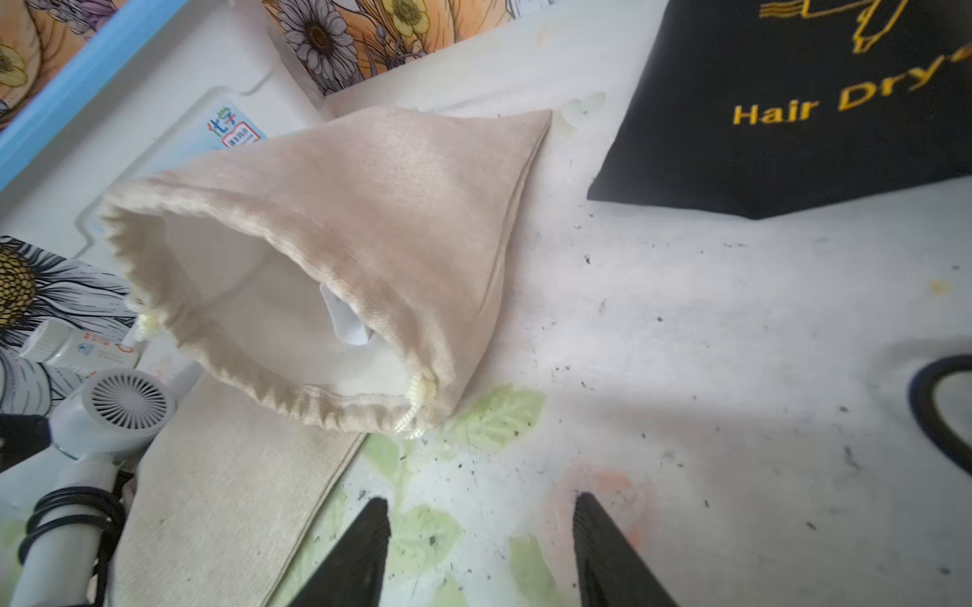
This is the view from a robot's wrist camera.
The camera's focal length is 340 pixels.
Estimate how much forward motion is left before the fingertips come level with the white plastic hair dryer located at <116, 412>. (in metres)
0.160 metres in the pointing direction.
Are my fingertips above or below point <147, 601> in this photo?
In the photo, the fingertips are above point <147, 601>.
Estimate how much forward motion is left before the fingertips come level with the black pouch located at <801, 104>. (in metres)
0.129 metres in the pointing direction.
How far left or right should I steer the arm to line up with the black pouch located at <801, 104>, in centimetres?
Just about 15.5 centimetres to the right.
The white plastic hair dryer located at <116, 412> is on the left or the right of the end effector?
left
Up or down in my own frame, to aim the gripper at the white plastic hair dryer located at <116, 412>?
Shift down.
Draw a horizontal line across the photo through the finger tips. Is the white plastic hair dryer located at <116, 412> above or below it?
In the photo, the white plastic hair dryer located at <116, 412> is above the finger tips.
